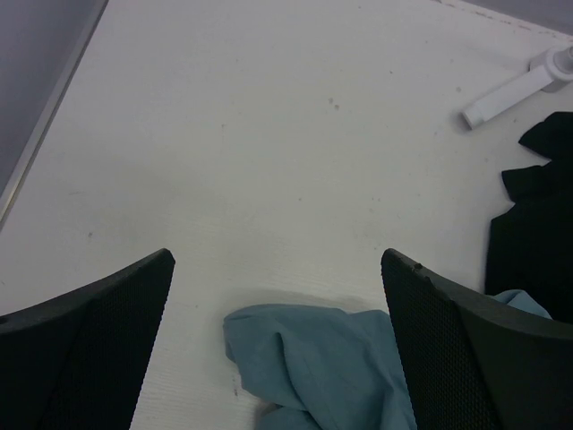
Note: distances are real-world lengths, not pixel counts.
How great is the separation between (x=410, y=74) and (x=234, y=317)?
1.276ft

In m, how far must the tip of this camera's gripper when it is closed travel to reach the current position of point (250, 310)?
0.178

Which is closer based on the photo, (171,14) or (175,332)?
(175,332)

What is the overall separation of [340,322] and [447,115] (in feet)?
1.051

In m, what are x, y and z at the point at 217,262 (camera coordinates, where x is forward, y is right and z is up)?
(0.367, -0.079, -0.047)

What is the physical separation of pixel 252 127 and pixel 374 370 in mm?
290

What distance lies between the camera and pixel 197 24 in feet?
1.446

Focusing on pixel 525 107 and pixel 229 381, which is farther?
pixel 525 107

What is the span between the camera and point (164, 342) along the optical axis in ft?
1.112

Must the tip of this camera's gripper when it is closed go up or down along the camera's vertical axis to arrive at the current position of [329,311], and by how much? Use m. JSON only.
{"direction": "down", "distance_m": 0.061}

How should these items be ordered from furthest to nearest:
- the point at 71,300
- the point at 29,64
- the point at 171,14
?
the point at 171,14
the point at 29,64
the point at 71,300

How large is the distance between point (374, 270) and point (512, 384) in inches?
13.09

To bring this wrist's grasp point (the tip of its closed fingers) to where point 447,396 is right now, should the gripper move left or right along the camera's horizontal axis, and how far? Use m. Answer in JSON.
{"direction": "right", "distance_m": 0.049}

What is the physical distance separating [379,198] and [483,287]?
161 millimetres

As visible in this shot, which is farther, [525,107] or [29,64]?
[525,107]

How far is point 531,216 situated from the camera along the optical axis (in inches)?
15.68

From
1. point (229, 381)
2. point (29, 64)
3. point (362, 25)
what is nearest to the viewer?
point (229, 381)

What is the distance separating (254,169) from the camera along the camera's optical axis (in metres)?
0.401

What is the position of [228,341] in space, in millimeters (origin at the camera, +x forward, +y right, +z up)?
(304, -55, -108)

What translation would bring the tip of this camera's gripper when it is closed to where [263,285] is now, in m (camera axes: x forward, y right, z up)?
(0.220, -0.022, -0.047)

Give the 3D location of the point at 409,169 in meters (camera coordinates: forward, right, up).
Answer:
(0.433, 0.146, 0.060)

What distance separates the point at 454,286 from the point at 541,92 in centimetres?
54.4

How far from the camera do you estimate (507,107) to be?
456mm

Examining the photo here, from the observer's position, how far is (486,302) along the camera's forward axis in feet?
0.301

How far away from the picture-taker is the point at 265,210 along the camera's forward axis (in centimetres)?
39.0

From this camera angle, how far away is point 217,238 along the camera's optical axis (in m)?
0.374

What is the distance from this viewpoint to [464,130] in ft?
1.515
